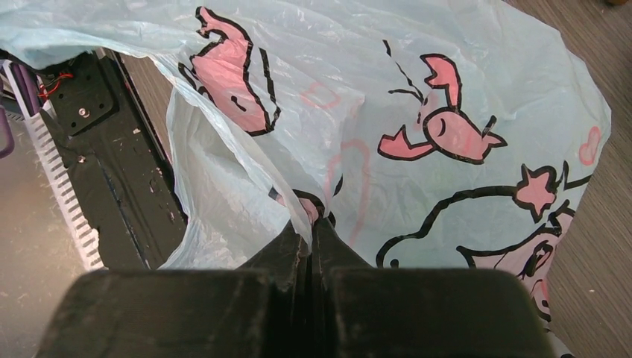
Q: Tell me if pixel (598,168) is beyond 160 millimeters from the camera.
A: Yes
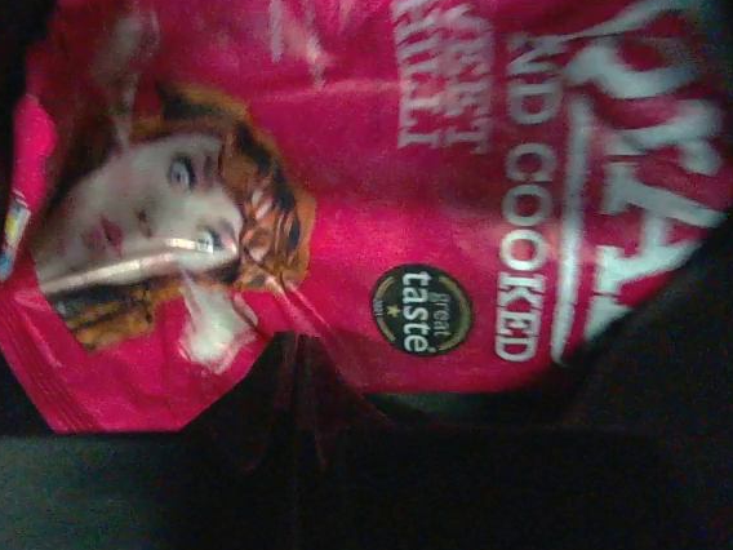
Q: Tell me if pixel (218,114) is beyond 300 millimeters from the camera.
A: No
